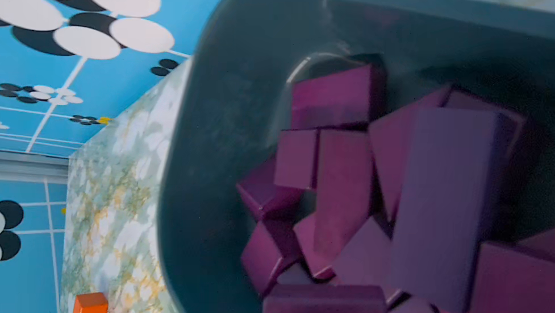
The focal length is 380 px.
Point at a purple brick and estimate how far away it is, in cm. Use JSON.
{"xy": [459, 140], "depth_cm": 12.4}
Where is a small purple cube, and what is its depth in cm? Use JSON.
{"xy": [296, 152], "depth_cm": 20.0}
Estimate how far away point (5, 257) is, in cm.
61.6
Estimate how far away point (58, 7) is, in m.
0.315
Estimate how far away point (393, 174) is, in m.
0.156
